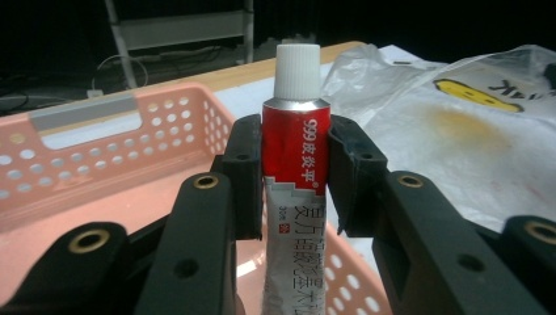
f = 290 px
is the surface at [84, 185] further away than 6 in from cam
yes
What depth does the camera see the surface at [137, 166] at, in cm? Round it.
29
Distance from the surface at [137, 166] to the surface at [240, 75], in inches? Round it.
11
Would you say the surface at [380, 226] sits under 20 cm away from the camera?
yes
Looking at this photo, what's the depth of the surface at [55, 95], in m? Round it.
1.44
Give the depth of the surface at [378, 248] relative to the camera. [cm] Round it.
8
